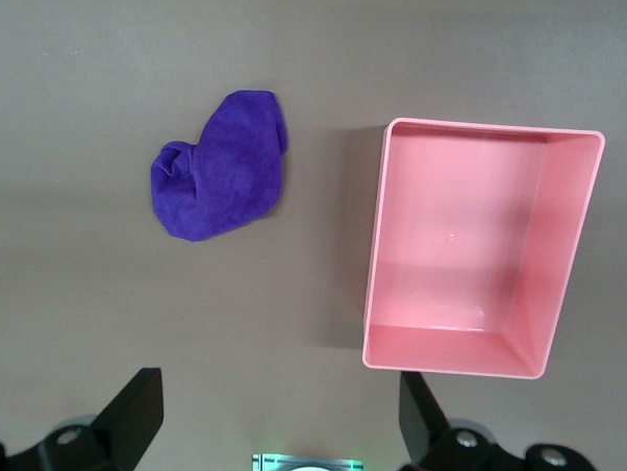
* **the cloth at (x=224, y=169) camera depth:** 54.1 cm.
* **depth of the spot at (x=80, y=298):** 63.8 cm.
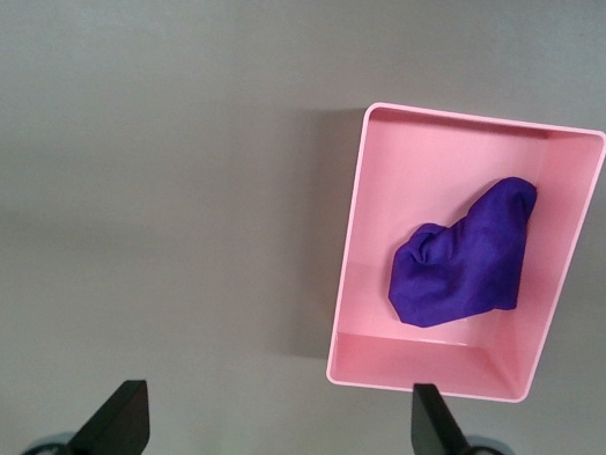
* **the cloth at (x=464, y=263) camera depth:** 53.1 cm.
* **depth of the bin at (x=428, y=368):** 56.2 cm.
